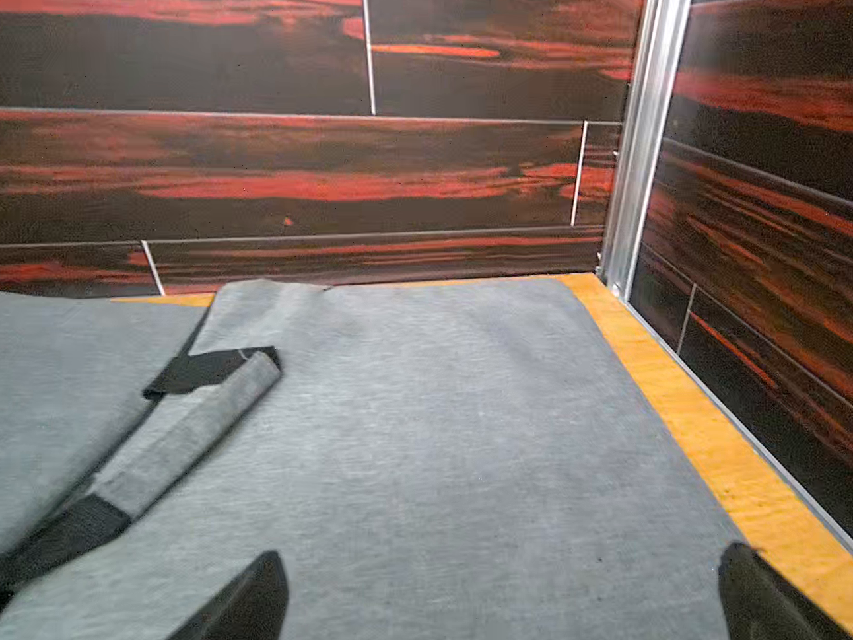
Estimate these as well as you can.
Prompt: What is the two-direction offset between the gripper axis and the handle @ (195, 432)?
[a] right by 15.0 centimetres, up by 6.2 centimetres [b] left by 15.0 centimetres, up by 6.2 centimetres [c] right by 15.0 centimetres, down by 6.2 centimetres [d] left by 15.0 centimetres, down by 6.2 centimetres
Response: d

